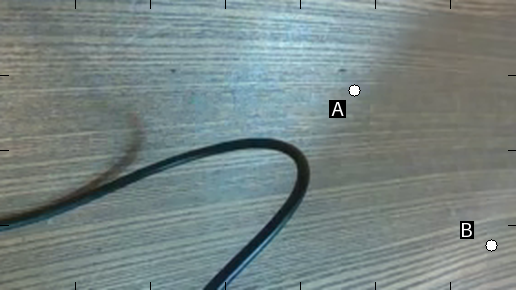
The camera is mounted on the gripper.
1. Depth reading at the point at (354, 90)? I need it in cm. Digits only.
27.5
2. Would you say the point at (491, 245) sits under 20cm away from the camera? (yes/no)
No
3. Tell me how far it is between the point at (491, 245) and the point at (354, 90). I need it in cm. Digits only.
17.9
